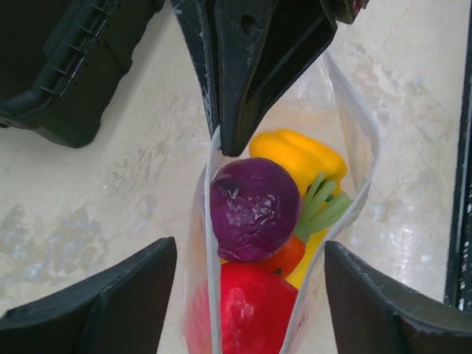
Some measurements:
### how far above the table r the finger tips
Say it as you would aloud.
Twenty-five centimetres.

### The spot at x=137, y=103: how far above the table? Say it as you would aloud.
Zero centimetres.

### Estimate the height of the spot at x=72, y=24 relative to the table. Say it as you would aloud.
Twelve centimetres.

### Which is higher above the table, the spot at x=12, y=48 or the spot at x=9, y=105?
The spot at x=12, y=48.

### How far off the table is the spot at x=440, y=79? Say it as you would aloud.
Zero centimetres.

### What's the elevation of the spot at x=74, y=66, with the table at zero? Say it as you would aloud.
Eleven centimetres.

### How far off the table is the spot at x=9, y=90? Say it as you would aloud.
Thirteen centimetres.

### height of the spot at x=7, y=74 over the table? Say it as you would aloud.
Fifteen centimetres.

